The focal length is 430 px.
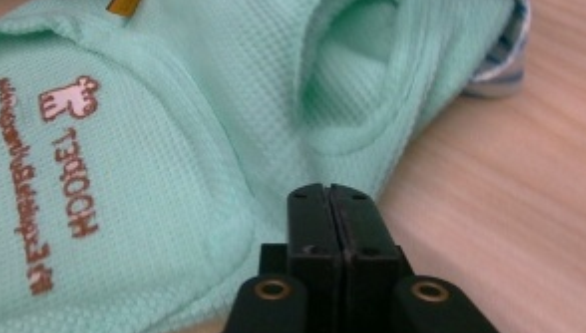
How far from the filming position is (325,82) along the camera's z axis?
0.122 meters

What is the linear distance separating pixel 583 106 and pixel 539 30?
0.115 ft

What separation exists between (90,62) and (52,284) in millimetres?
94

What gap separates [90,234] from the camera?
123 mm

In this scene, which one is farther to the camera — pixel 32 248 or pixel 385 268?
pixel 32 248

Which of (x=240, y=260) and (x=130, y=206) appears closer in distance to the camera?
(x=240, y=260)

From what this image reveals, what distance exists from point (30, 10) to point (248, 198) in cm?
15.1

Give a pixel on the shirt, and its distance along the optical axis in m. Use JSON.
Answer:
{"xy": [60, 148], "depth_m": 0.151}

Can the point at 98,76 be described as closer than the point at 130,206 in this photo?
No

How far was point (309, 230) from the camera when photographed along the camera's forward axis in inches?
3.17

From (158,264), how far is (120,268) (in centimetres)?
1.1

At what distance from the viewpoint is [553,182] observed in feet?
0.447

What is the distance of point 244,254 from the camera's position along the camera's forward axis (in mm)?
108

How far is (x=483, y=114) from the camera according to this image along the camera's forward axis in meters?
0.150

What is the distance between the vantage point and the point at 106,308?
0.338 feet

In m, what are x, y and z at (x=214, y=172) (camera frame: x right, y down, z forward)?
(-0.023, 0.002, 0.126)

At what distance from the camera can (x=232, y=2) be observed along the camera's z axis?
0.120m

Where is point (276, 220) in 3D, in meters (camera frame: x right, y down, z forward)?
(-0.004, 0.014, 0.112)
